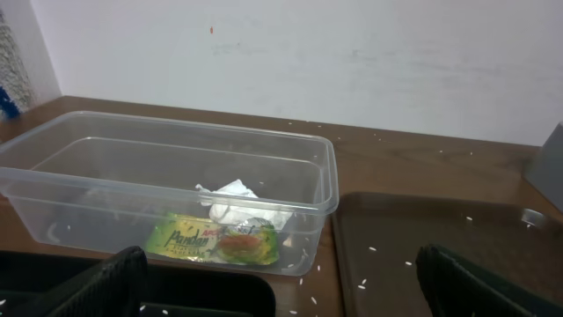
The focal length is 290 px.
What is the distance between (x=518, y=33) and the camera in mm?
499

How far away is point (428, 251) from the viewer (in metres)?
0.090

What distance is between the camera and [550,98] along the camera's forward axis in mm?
547

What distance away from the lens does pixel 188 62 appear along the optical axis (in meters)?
0.587

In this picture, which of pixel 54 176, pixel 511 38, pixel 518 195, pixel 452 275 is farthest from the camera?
pixel 511 38

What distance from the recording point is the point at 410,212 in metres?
0.379

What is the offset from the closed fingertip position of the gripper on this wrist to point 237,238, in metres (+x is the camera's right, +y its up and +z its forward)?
(-0.041, -0.039, 0.167)

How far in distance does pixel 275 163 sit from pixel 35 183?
0.765ft

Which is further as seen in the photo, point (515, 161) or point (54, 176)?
point (515, 161)

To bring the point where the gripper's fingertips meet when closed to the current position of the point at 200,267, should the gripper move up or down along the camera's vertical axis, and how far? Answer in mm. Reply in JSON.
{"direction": "down", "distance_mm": 74}

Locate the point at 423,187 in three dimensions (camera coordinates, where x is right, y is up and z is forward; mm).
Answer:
(214, -44, 436)

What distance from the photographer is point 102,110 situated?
59.6 centimetres

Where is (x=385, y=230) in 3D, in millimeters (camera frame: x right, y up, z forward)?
(124, -86, 347)

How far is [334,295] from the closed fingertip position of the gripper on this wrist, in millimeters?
203

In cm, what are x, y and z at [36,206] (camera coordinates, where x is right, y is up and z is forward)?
(-23.0, -4.4, 26.3)

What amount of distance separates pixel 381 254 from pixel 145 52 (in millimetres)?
578

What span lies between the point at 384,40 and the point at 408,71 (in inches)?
3.10

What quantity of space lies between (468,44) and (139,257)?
62.0cm

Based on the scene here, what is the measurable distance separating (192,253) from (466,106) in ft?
1.894

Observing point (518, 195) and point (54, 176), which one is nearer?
point (54, 176)

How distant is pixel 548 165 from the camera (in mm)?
442

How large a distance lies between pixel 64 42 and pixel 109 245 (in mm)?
533

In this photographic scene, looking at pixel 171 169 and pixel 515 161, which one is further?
pixel 515 161

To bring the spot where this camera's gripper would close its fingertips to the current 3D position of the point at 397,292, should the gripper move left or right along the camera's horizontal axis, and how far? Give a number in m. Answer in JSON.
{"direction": "right", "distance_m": 0.110}

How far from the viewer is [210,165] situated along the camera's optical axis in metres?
0.368

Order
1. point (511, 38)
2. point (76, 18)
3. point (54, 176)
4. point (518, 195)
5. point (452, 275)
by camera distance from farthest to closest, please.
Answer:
point (76, 18) > point (511, 38) > point (518, 195) > point (54, 176) > point (452, 275)

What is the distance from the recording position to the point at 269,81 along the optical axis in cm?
58.9
